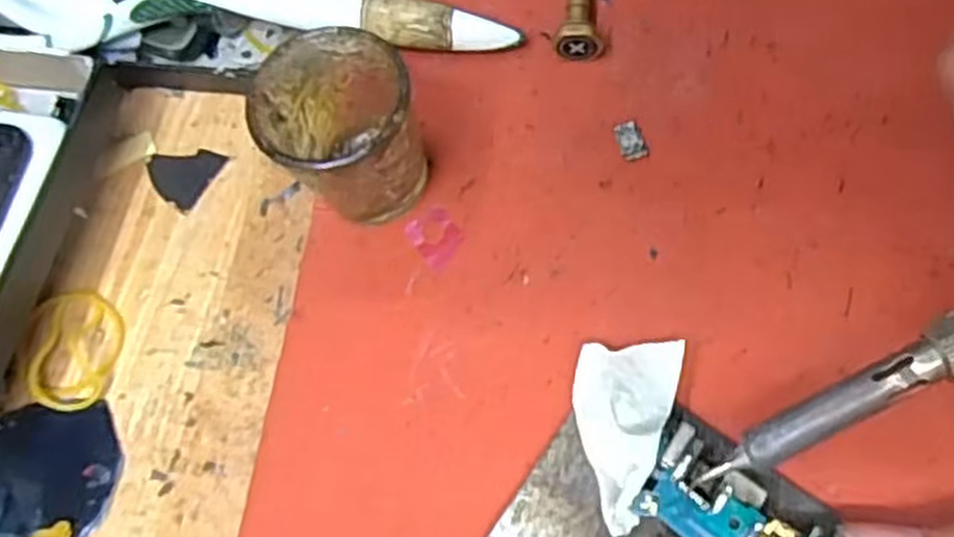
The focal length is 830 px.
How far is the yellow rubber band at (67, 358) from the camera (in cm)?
21.8
